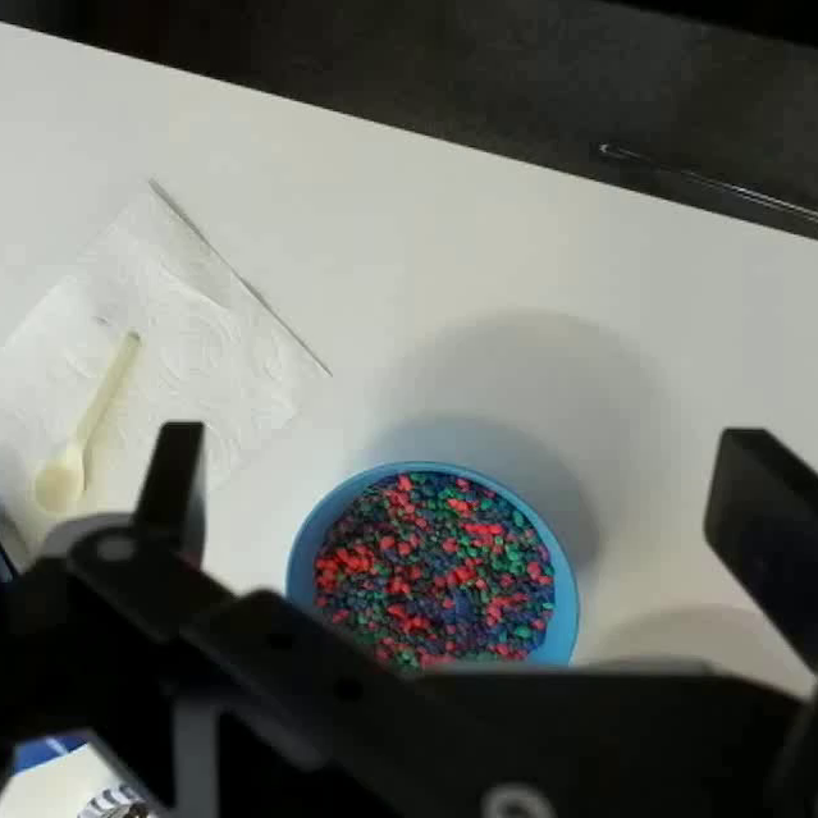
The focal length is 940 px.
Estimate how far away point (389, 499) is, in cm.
58.9
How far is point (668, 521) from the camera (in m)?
0.586
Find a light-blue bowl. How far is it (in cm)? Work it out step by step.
Location: (438, 569)
Opposite edges: (287, 570), (568, 560)
Span in the image = √((568 - 287)² + (570 - 560)²) = 281 px
Real span ≈ 17.0 cm
Distance from the camera = focal length · real span / span in the image = 940 · 17.0 / 281 = 56.9 cm
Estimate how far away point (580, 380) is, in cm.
58.5
